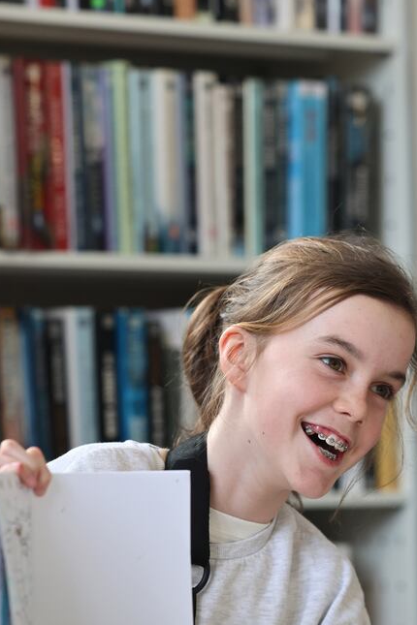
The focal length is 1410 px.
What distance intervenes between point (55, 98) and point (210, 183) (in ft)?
0.92

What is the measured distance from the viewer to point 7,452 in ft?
3.92

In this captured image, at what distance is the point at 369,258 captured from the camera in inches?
66.8

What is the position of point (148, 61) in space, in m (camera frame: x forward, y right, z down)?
(2.59, -0.11, -0.45)

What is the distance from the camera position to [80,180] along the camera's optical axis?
2.23 metres

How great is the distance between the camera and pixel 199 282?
2.26 meters

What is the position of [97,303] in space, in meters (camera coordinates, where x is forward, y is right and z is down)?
(2.51, -0.20, -0.02)

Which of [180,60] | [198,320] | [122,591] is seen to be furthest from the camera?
[180,60]

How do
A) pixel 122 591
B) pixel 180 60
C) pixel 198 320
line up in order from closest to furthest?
1. pixel 122 591
2. pixel 198 320
3. pixel 180 60

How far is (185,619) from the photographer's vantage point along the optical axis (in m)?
1.26

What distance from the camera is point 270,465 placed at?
1.63 metres

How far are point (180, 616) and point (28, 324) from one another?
101cm

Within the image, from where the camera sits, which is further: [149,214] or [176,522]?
[149,214]

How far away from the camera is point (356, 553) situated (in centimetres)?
245

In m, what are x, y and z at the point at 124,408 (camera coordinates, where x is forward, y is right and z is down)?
(2.23, -0.13, 0.15)

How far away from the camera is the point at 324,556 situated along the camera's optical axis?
5.59 ft

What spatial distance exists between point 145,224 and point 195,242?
0.29 ft

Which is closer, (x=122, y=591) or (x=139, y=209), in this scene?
(x=122, y=591)

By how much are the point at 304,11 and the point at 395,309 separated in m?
0.91

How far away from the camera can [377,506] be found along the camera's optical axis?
2.34m

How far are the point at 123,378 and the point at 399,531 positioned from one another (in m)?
0.53

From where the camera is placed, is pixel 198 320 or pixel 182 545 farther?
pixel 198 320

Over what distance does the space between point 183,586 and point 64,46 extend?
149cm
